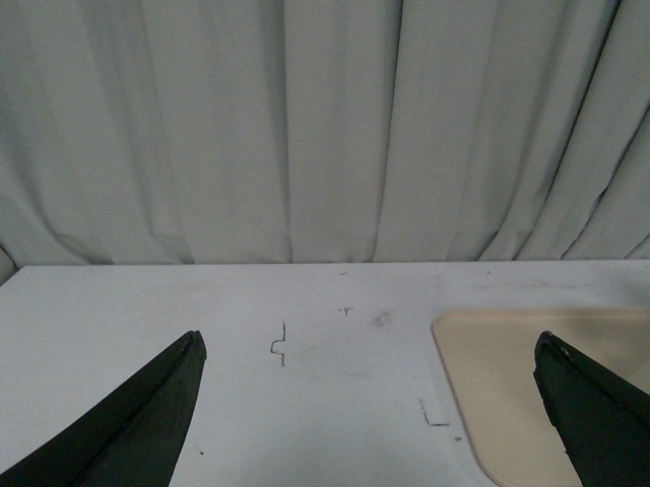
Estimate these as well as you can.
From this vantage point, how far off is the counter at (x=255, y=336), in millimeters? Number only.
473

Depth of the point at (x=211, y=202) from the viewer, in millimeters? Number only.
521

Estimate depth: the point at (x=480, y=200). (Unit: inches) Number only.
21

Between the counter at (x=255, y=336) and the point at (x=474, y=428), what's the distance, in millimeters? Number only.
250

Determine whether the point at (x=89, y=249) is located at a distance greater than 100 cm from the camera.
Nope

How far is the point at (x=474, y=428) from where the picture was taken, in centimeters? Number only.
36

